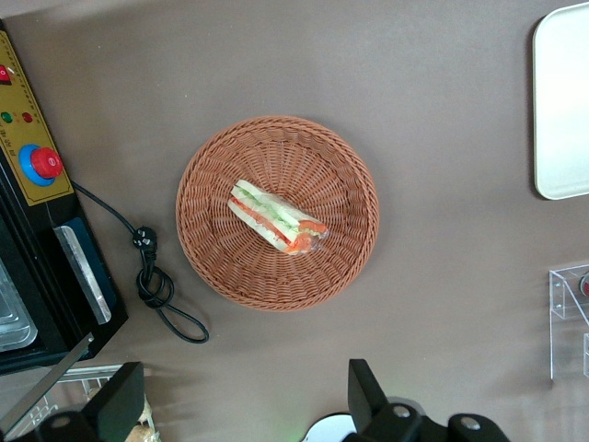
What's nearer the camera in this picture, the surface at (153, 313) or the red button at (43, 163)? Answer: The red button at (43, 163)
Distance from camera to the surface at (129, 411): does it exceed 0.06 m? Write 1 for yes and 0 for no. Answer: 1
What's the distance to the sandwich at (275, 217) from the camera position? Answer: About 0.466 m
What's nearer the camera in this picture, the surface at (24, 163) or the surface at (470, 332)? Answer: The surface at (24, 163)
Quick one: depth of the surface at (435, 227)? Answer: About 0.574 m
